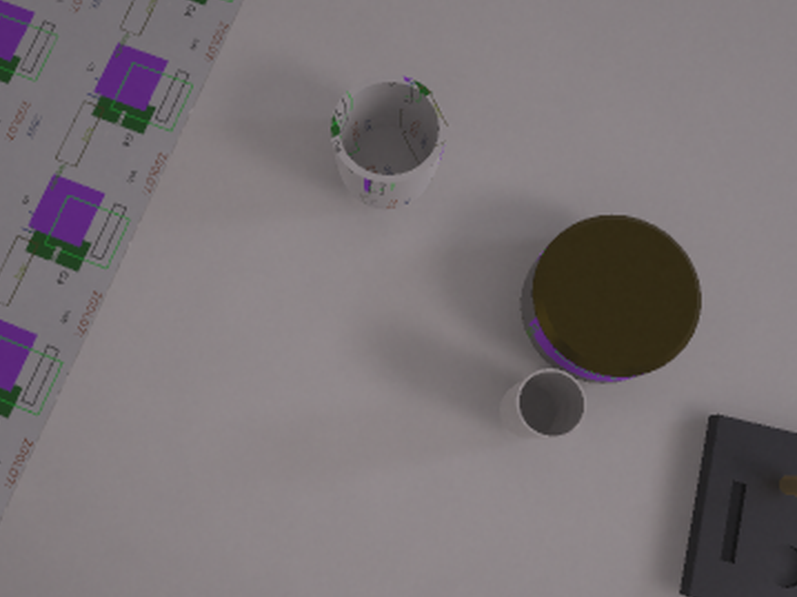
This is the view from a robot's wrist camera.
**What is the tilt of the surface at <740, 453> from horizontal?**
0 degrees

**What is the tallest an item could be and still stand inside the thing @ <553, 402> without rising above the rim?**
43 mm

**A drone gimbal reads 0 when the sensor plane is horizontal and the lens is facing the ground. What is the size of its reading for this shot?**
14 degrees

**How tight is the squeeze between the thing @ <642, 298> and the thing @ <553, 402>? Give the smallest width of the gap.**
11 mm

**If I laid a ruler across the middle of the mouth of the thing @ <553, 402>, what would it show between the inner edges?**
31 mm

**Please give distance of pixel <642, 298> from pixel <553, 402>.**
70 mm

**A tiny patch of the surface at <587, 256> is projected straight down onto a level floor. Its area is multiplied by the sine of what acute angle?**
90 degrees

